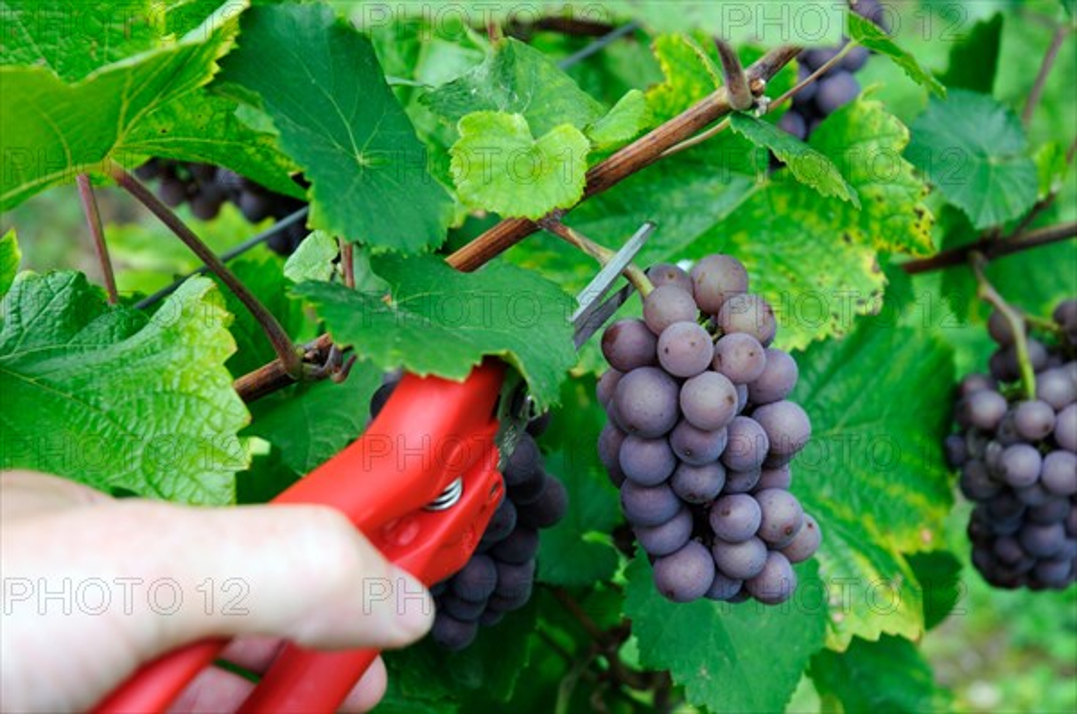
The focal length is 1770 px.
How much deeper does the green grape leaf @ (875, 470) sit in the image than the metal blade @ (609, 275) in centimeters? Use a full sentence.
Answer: The camera's distance to the green grape leaf @ (875, 470) is greater than its distance to the metal blade @ (609, 275) by 15.8 cm.
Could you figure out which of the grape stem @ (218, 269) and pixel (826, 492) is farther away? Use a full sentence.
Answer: Ranking the grape stem @ (218, 269) and pixel (826, 492) by depth, the farther comes out as pixel (826, 492).
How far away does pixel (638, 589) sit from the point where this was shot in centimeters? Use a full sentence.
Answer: Pixel (638, 589) sits 53.7 cm from the camera.
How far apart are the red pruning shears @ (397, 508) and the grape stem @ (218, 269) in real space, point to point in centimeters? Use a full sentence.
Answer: Measured in 3D, the distance from the red pruning shears @ (397, 508) to the grape stem @ (218, 269) is 9.0 cm.
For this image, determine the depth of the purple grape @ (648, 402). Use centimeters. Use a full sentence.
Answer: Relative to the camera, the purple grape @ (648, 402) sits at a depth of 42.9 cm.
